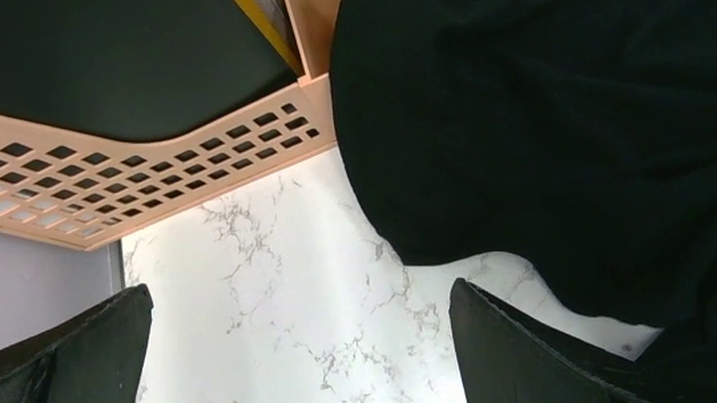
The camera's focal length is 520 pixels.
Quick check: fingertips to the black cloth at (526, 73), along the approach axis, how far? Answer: The black cloth at (526, 73) is 8.2 in ahead.
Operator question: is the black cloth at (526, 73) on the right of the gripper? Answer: yes
